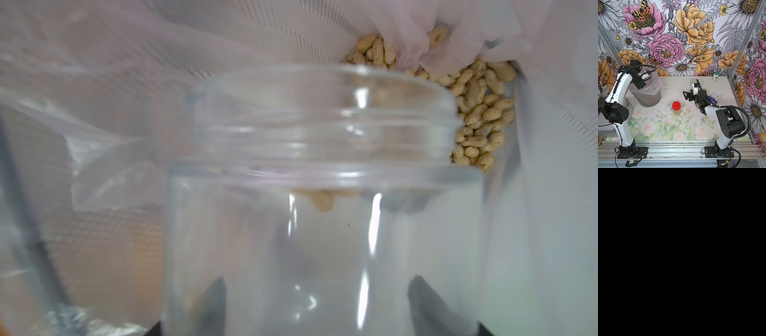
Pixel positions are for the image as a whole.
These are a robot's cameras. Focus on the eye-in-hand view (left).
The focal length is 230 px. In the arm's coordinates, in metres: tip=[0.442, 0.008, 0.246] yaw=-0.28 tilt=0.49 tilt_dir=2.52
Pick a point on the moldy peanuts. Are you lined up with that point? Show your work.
Moldy peanuts: at (477, 108)
Where the gripper would land: (401, 153)
Offset right in the picture ~ 0.068 m
Offset up in the picture ~ 0.057 m
Picture right, in the arm's axes = (cos(yaw), sin(yaw)) = (cos(-0.28), sin(-0.28)) = (0.961, -0.276)
Picture up, in the arm's axes = (-sin(yaw), cos(yaw)) = (0.276, 0.961)
Move = offset right * picture right + offset up * picture up = 0.068 * (0.961, -0.276) + 0.057 * (0.276, 0.961) = (0.081, 0.036) m
Goal = tip + move = (0.442, 0.008) + (0.081, 0.036) = (0.523, 0.044) m
Length of the move = sqrt(0.081**2 + 0.036**2) = 0.089 m
Lined up (within 0.02 m)? 0.089 >= 0.02, so no
